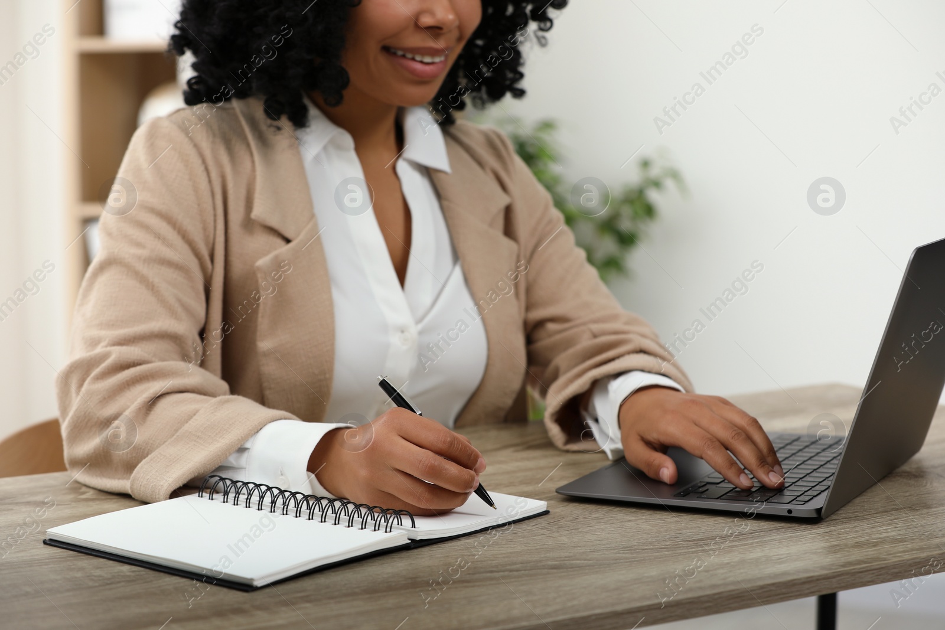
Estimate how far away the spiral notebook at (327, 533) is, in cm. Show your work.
Endpoints: (45, 542), (548, 511)
Actual span ≈ 38.5 cm
Span in pixels = sqrt((548 - 45)^2 + (542 - 511)^2) = 504 px
Focal length ≈ 2250 px
Depth = focal length * actual span / span in pixels = 2250 * 38.5 / 504 = 171.9 cm
